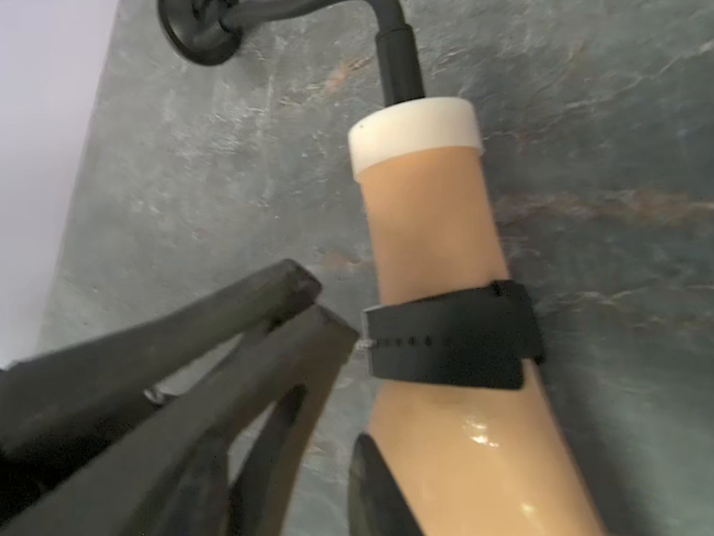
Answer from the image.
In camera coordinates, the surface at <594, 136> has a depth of 18.0 cm.
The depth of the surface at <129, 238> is 41.1 cm.
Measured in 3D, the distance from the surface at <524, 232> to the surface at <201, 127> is 25.9 cm.
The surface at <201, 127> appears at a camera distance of 35.1 cm.
